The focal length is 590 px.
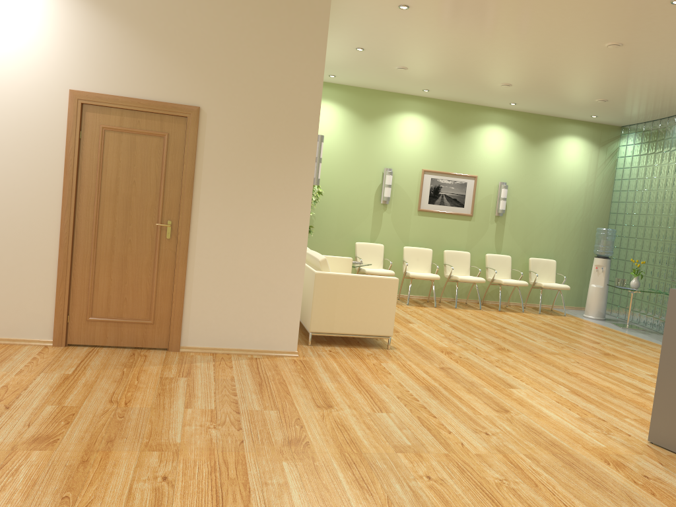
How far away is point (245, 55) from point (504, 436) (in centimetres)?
365

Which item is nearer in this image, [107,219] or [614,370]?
[107,219]

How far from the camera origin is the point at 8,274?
15.7 feet

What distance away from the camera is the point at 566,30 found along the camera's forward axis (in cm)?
575

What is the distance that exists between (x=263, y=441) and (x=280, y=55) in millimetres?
3267

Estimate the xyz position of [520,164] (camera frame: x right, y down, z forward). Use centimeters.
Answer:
(316, -153, 1012)

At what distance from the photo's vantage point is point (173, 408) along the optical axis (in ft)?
12.3

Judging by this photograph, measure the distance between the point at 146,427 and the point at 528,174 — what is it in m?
8.41

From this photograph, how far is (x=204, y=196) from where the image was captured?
5050 mm

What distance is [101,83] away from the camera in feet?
15.7

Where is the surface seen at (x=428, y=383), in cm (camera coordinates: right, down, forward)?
(76, 110, 492)

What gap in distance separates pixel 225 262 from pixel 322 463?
7.90ft

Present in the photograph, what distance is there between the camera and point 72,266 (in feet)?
16.0

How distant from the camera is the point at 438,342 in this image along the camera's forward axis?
21.7ft

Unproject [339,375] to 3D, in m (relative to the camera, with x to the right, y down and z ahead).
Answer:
(0.01, 1.02, 4.91)

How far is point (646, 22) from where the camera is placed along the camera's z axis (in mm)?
5338

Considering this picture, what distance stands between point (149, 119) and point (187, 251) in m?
1.15

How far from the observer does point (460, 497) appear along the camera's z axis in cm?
296

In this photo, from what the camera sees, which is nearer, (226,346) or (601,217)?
(226,346)

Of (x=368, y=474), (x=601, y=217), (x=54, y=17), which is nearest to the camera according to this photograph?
(x=368, y=474)

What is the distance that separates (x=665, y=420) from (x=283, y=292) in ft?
10.2

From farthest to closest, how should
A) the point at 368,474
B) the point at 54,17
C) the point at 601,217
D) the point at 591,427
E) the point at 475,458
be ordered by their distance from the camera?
the point at 601,217 → the point at 54,17 → the point at 591,427 → the point at 475,458 → the point at 368,474

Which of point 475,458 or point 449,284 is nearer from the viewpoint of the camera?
point 475,458
